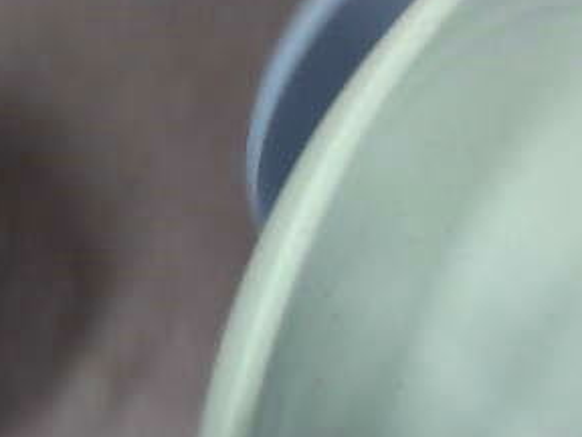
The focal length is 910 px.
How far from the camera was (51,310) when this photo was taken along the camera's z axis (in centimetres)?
48.2

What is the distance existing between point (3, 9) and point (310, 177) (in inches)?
20.95

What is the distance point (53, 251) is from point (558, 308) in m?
0.368

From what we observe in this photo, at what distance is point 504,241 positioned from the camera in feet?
0.557

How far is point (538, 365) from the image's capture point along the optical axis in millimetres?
180

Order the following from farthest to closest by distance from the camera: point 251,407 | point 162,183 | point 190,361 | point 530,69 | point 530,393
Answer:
point 162,183, point 190,361, point 530,393, point 530,69, point 251,407

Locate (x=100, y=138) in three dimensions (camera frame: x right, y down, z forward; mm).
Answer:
(-113, -48, 539)

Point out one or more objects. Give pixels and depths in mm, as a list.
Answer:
- green plate (546, 338): 180 mm

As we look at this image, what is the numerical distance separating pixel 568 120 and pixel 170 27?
0.444m

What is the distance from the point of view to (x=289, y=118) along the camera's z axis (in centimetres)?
40.3

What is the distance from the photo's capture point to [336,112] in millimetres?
104

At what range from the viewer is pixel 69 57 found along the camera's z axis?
0.566 metres

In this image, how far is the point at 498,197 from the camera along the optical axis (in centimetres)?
16.6

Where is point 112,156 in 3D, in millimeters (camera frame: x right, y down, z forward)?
(-105, -36, 533)

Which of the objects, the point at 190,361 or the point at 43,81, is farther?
the point at 43,81

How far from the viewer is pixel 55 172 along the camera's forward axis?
0.524 m

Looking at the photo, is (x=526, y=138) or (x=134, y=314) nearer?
(x=526, y=138)
